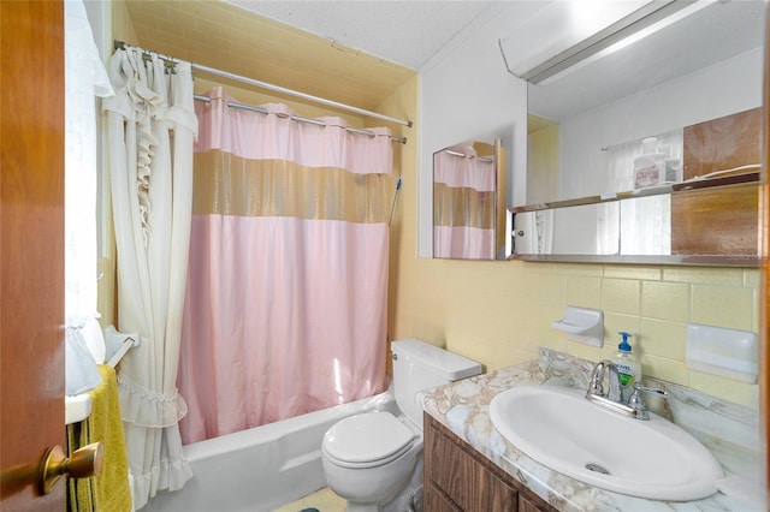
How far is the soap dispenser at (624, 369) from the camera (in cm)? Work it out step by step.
Opposite edges: (622, 331), (627, 399)
True size ≈ 19.1 cm
Apparent size = √((627 - 622)² + (399 - 331)²) = 68 px
Focal length ≈ 320 px
Depth = focal length · true size / apparent size = 320 · 19.1 / 68 = 89.9 cm
